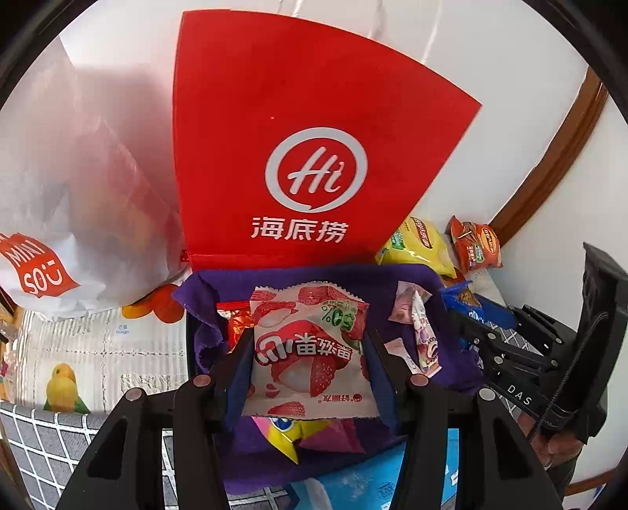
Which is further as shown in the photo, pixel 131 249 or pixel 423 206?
pixel 423 206

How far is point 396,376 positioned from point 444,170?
1.289ft

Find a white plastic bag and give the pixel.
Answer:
(71,196)

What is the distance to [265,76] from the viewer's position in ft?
0.356

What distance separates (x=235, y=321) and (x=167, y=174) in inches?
7.25

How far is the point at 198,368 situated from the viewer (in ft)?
0.604

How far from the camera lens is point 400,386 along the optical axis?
0.233 ft

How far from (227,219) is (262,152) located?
73 mm

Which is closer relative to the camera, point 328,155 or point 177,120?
point 177,120

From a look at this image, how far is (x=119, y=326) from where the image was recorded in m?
0.200

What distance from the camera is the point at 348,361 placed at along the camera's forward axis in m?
0.097

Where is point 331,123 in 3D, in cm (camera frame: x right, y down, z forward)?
(1.5, -10.5, 14.7)

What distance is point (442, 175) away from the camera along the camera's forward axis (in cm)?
35.0

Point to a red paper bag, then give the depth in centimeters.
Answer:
(310, 157), 16.9 centimeters

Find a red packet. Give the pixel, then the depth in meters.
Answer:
(236, 322), 0.224 meters

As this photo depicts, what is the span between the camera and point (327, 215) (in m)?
0.223

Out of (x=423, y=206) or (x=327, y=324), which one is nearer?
(x=327, y=324)

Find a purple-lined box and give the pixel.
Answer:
(314, 277)

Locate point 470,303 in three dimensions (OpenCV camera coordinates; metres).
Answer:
(0.143, 0.028, 0.180)

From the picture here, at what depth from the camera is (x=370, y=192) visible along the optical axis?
0.209 metres

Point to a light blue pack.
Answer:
(373, 483)

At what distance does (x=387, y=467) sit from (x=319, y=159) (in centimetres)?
25.3
